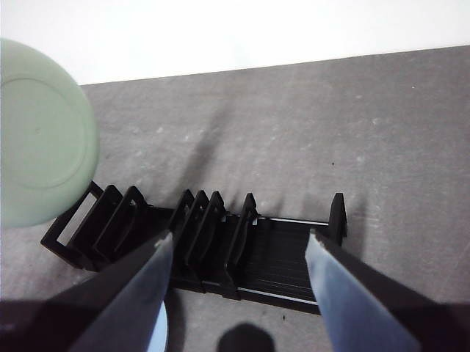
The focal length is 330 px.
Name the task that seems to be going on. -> Loading a dish rack
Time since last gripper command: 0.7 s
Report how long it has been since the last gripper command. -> It has been 0.7 s since the last gripper command.
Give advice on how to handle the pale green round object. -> Grip it firmly by its rim and lower it gently so it doesn't get knocked or dropped.
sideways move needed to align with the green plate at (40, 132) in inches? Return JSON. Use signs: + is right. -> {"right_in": -8.2}
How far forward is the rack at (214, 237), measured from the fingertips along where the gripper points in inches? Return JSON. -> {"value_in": 10.9}
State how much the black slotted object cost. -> Can't tell from the photo
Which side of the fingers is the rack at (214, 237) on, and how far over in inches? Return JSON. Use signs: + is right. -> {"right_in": -1.4}
